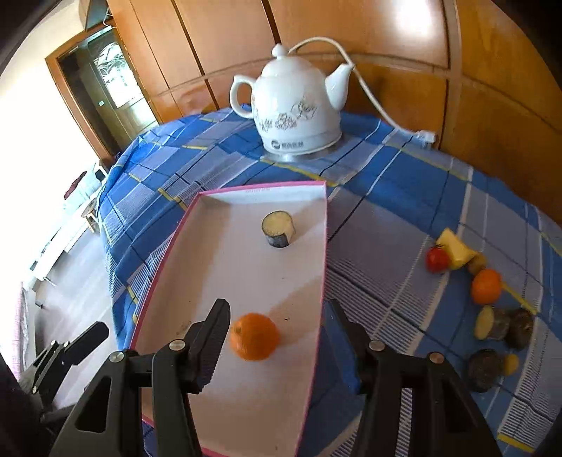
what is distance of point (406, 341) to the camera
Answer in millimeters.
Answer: ~155 mm
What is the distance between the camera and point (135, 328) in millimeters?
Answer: ~187 mm
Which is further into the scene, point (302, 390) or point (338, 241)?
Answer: point (338, 241)
